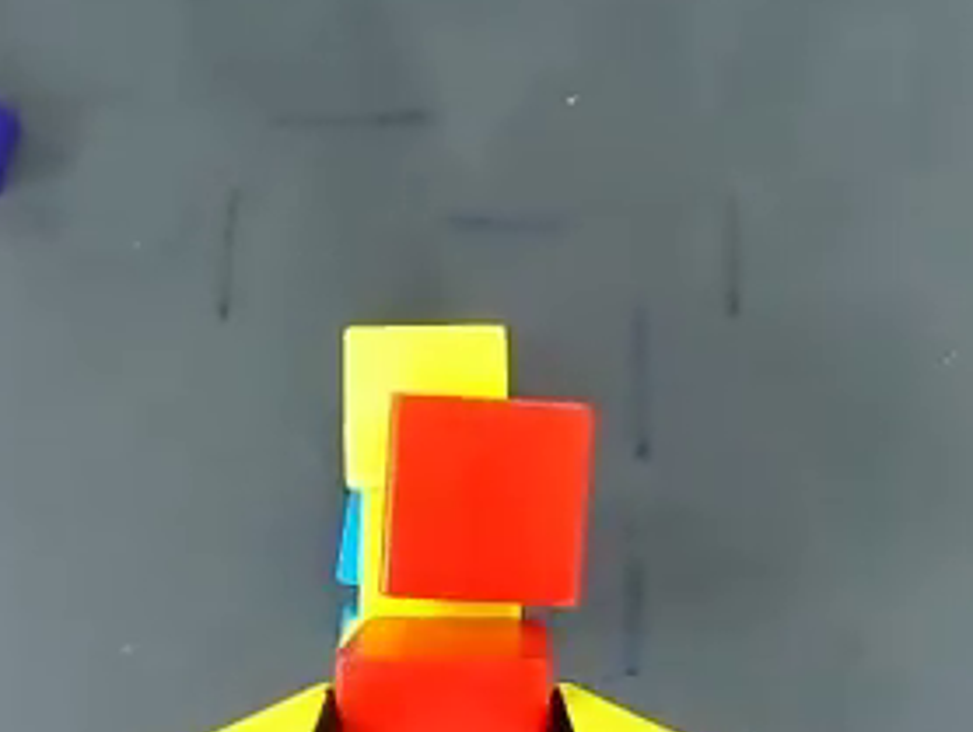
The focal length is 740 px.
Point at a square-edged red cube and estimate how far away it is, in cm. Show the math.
Position in the image: (484, 471)
Opposite edges: (483, 602), (492, 399)
Span in the image = √((492 − 483)² + (602 − 399)²) = 203 px
Physical span ≈ 3.0 cm
Distance from the camera = focal length × physical span / span in the image = 740 × 3.0 / 203 = 10.9 cm
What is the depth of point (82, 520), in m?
0.219
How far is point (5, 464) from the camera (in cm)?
22.0
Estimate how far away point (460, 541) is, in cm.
10.6
